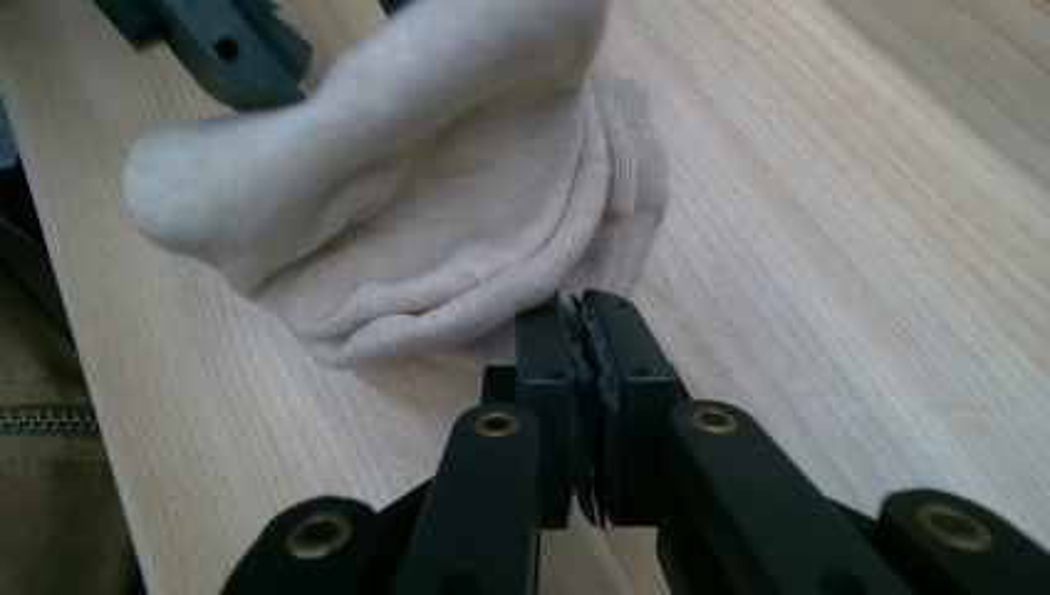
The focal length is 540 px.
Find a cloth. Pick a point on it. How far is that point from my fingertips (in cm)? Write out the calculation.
Where the fingertips would meet: at (566, 328), depth ≈ 11.2 cm
Cloth: at (394, 207), depth ≈ 9.7 cm
Ahead = object depth - fingertip depth = 9.7 - 11.2 = -1.5 cm
Right of the fingertips ≈ -3.2 cm
Down from the fingertips ≈ -2.3 cm
Total distance = √(ahead² + right² + down²) = √((-1.5)² + (-3.2)² + (-2.3)²) = 4.2 cm
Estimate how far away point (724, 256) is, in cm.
11.8
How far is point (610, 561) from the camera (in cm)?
9.9
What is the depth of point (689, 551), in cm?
6.1
